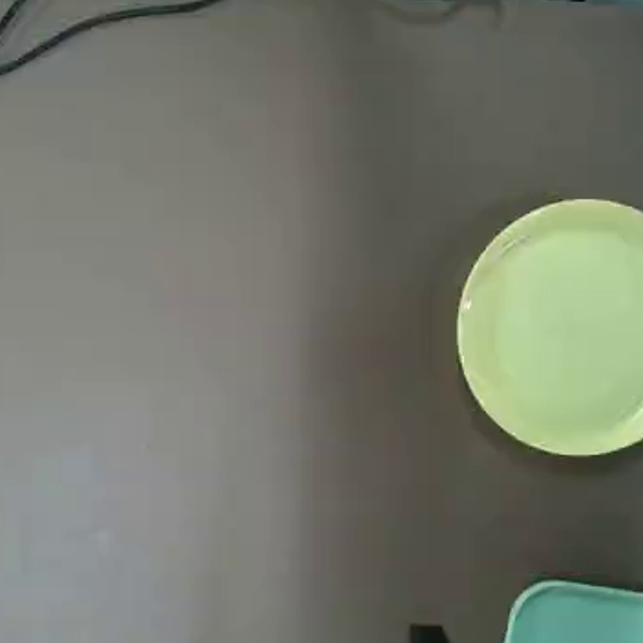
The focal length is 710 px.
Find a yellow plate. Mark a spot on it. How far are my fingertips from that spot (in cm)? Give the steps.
Where the fingertips would meet: at (203, 636), depth ≈ 15.6 cm
Yellow plate: at (585, 300), depth ≈ 52.7 cm
Forward = object depth - fingertip depth = 52.7 - 15.6 = 37.1 cm
Right of the fingertips ≈ 26.6 cm
Down from the fingertips ≈ -13.0 cm
Distance = √(forward² + right² + down²) = √(37.1² + 26.6² + (-13.0)²) = 47.5 cm
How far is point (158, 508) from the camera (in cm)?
53.6
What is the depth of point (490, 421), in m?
0.54
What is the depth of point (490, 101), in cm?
52.3
